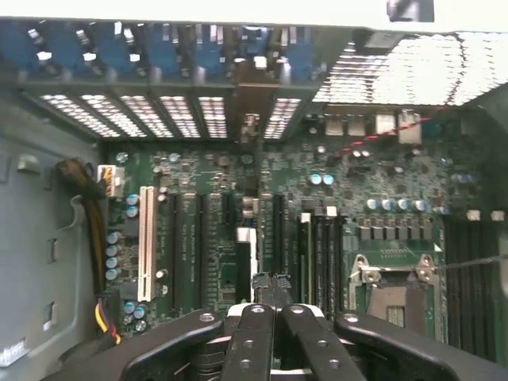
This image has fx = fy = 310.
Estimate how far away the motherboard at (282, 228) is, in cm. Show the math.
Actual size ≈ 31.5 cm
Edges: (108, 227), (491, 231)
Size in pixels = √((491 − 108)² + (231 − 227)²) = 383 px
Depth = focal length × actual size / size in pixels = 310 × 31.5 / 383 = 25.5 cm
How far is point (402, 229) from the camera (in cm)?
25.1
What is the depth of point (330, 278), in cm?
24.8
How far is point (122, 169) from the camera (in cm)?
24.5
